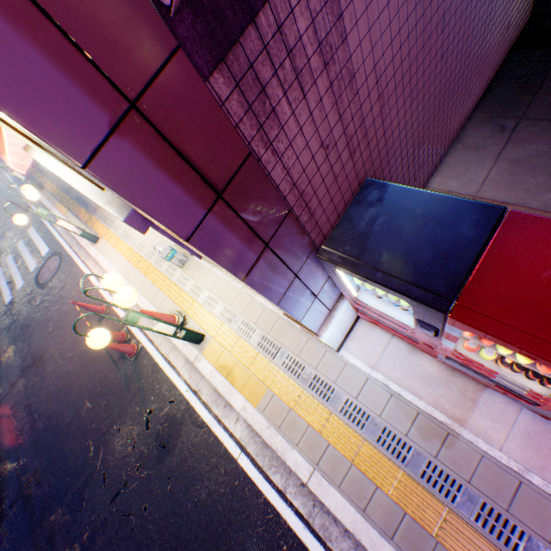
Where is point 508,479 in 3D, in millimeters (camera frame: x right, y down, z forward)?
(2415, 2121, 2857)

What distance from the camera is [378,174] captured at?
3.16 metres

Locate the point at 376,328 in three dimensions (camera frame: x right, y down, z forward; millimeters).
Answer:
(1474, 772, 4016)

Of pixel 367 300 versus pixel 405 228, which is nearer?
pixel 405 228

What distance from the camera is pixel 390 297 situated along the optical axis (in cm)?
275

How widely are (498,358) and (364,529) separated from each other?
248 centimetres

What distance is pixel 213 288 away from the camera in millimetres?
5738

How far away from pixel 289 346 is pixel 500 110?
17.0ft

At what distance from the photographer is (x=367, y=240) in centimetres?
234

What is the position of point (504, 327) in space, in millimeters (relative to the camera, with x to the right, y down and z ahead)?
(1411, 321, 1700)

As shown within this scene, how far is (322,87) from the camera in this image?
1986 mm

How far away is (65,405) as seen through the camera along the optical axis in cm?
665

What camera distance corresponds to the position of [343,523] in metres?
3.30

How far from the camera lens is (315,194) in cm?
244

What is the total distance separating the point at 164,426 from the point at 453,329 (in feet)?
17.2

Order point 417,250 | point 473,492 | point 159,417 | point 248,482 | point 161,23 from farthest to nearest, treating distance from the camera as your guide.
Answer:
point 159,417
point 248,482
point 473,492
point 417,250
point 161,23

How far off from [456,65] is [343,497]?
5.62 metres

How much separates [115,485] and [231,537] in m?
2.63

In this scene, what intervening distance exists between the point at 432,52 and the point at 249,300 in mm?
4251

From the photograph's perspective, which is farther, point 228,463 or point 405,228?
point 228,463

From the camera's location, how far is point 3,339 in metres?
9.34

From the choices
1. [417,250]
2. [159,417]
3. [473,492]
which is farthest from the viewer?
[159,417]

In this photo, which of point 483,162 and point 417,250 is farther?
point 483,162
